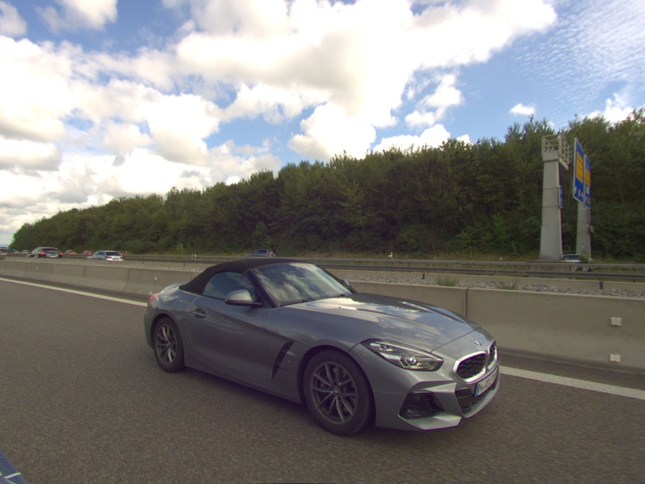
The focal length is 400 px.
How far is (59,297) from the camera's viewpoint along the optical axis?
37.3 ft

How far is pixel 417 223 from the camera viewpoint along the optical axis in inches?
2114

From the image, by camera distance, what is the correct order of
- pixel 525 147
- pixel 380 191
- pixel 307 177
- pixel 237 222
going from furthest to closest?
1. pixel 237 222
2. pixel 307 177
3. pixel 380 191
4. pixel 525 147

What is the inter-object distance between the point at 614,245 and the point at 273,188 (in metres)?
50.4

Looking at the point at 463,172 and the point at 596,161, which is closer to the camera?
the point at 596,161

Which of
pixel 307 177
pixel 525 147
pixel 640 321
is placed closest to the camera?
pixel 640 321

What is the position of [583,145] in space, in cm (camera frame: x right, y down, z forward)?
(2924, -1051, 4692)

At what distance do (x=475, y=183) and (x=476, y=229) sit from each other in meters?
7.01

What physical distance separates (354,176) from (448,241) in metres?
16.1

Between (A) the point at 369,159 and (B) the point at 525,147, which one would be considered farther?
(A) the point at 369,159

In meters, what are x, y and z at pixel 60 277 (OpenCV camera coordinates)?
(-10.75, 1.41, 15.91)

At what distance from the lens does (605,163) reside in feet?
144

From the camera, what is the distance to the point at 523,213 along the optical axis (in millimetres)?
46226

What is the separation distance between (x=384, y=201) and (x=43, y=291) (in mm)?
55952

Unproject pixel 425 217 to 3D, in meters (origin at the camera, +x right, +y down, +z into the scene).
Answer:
(13.65, -3.23, 54.30)

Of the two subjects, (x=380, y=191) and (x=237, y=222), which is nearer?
(x=380, y=191)

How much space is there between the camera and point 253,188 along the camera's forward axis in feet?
239

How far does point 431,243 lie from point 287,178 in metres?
32.6

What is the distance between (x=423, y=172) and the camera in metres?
51.1

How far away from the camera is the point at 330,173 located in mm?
68834

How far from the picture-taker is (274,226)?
67.8 m

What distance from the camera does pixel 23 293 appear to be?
12.8 m

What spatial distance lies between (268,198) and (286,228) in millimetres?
8591
